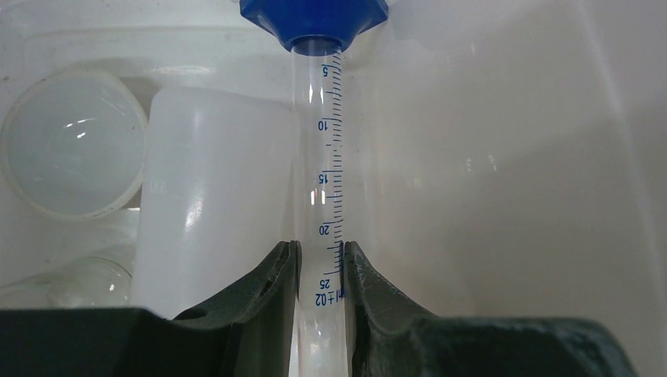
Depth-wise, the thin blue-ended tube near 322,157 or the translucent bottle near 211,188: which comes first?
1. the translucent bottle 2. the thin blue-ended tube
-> 2
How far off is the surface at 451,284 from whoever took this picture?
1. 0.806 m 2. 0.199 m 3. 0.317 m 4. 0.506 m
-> 2
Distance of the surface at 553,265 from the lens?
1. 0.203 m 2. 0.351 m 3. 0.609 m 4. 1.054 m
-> 1
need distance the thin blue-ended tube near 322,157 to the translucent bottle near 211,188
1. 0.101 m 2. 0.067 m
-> 2
